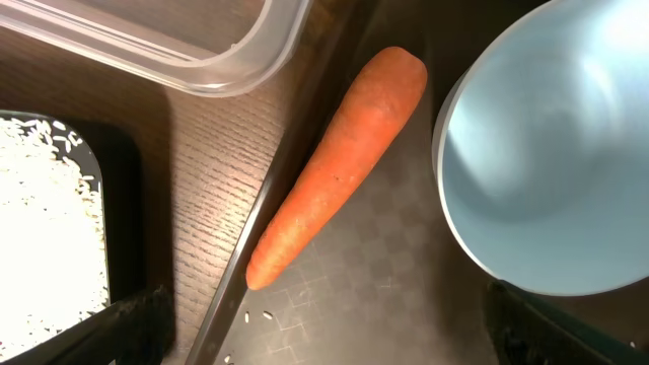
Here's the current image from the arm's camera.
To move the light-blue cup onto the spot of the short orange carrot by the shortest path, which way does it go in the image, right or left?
left
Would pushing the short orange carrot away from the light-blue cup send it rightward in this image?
no
